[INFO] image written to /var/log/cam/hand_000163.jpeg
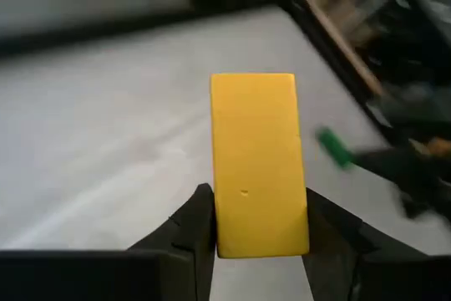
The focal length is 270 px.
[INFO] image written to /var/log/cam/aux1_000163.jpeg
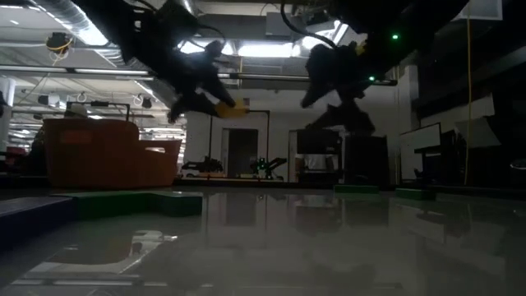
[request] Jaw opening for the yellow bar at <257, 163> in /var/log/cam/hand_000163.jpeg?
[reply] 0.03 m.
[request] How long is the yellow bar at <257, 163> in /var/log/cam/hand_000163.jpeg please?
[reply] 0.06 m.
